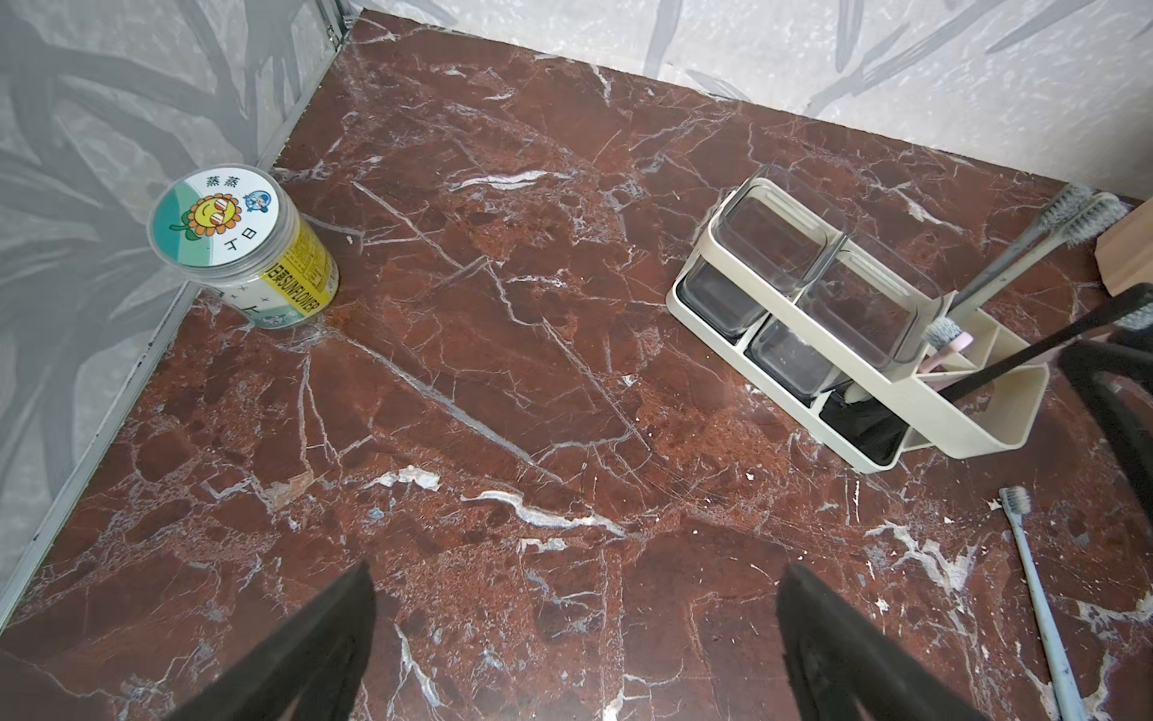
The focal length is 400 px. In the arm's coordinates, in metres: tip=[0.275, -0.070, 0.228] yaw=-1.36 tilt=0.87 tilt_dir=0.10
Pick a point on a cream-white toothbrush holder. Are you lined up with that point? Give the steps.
Cream-white toothbrush holder: pixel (974, 428)
Where the gripper would land if it went straight down: (535, 552)
Error right in the picture ≈ 0.257 m
Error up in the picture ≈ 0.065 m
Picture right, in the arm's axes = (cos(yaw), sin(yaw)) = (cos(-1.36), sin(-1.36)) = (0.209, -0.978)
Picture up, in the arm's axes = (-sin(yaw), cos(yaw)) = (0.978, 0.209)
Move = error right × picture right + error up × picture up = 0.257 × (0.209, -0.978) + 0.065 × (0.978, 0.209) = (0.117, -0.238) m
Target = tip + move = (0.275, -0.070) + (0.117, -0.238) = (0.392, -0.308) m
Length of the move = √(0.117² + (-0.238)²) = 0.265 m
Lined up (within 0.02 m)? 0.265 ≥ 0.02, so no
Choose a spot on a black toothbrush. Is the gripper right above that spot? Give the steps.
Black toothbrush: pixel (1010, 362)
Where the gripper would land if it went straight down: (535, 552)
Error right in the picture ≈ 0.289 m
Error up in the picture ≈ 0.103 m
Picture right, in the arm's axes = (cos(yaw), sin(yaw)) = (cos(-1.36), sin(-1.36)) = (0.209, -0.978)
Picture up, in the arm's axes = (-sin(yaw), cos(yaw)) = (0.978, 0.209)
Move = error right × picture right + error up × picture up = 0.289 × (0.209, -0.978) + 0.103 × (0.978, 0.209) = (0.161, -0.261) m
Target = tip + move = (0.275, -0.070) + (0.161, -0.261) = (0.436, -0.331) m
Length of the move = √(0.161² + (-0.261)²) = 0.307 m
Lined up (within 0.02 m)? 0.307 ≥ 0.02, so no
